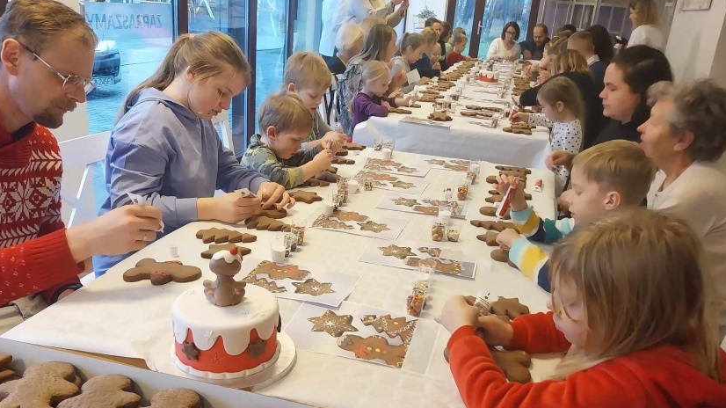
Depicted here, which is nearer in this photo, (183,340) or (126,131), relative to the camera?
(183,340)

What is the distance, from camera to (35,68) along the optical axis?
50.2 inches

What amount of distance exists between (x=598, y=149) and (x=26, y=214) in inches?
62.2

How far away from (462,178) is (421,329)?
51.0 inches

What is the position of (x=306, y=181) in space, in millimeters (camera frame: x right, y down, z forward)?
(-223, -88, 2136)

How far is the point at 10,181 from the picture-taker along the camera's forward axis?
135 centimetres

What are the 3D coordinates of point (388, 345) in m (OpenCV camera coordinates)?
(0.05, 0.27, 1.07)

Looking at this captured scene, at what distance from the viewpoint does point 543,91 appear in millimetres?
3139

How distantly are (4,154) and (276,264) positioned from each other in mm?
708

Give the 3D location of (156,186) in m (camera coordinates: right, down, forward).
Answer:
(-0.64, -0.05, 1.68)

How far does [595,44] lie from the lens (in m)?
4.81

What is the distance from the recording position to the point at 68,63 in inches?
51.6

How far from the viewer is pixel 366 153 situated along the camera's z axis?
2664 millimetres

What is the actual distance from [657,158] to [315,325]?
1341 mm

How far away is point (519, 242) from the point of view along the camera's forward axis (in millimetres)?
1516

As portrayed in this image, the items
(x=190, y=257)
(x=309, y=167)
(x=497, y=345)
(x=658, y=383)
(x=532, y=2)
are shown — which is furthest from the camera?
(x=532, y=2)

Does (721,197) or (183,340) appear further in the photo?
(721,197)

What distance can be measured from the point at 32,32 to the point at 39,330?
0.70 m

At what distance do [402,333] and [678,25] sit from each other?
22.5 ft

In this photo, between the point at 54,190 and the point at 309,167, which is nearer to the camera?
the point at 54,190

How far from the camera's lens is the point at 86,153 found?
1.98 metres

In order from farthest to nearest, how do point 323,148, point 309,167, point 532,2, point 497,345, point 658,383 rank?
1. point 532,2
2. point 323,148
3. point 309,167
4. point 497,345
5. point 658,383

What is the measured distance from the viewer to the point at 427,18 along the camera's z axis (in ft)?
30.9
